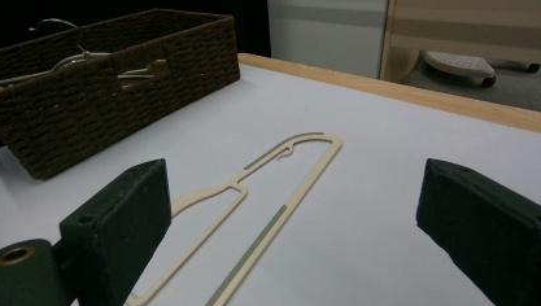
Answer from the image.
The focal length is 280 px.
Operator: What's the range from the camera to pixel <435, 27>? Roughly is fine.
Robot: 1249 mm.
Operator: What's the range from the camera to pixel <251, 86>? Roughly is fine.
Robot: 536 mm.
Operator: What's the range from the camera to pixel <49, 145>? Roughly is fine.
Robot: 360 mm.
Operator: What's the range from the camera to pixel <531, 143>? Roughly is fine.
Robot: 326 mm.
